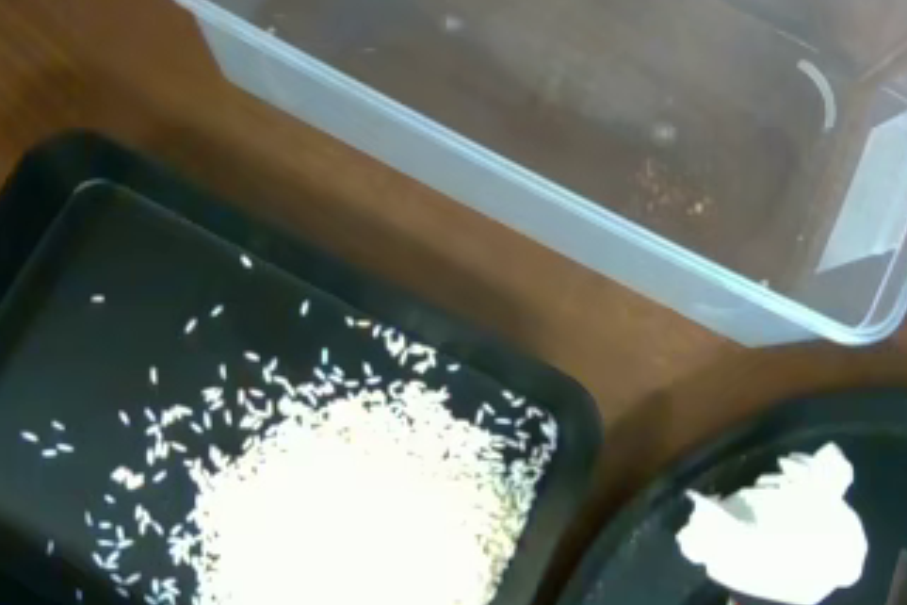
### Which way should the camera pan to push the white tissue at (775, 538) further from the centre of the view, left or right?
left

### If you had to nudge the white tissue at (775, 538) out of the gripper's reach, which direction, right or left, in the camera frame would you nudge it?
right

